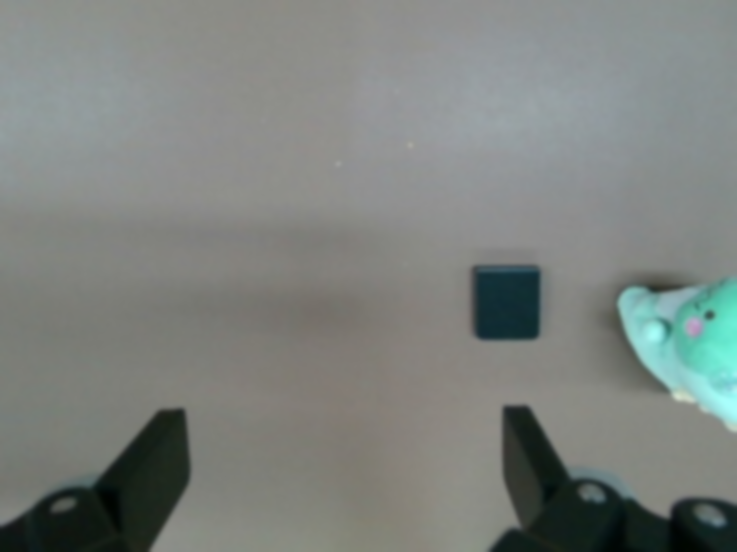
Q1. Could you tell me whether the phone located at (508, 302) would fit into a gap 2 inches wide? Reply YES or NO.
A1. NO

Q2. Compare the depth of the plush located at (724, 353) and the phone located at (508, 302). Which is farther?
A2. The phone is deeper.

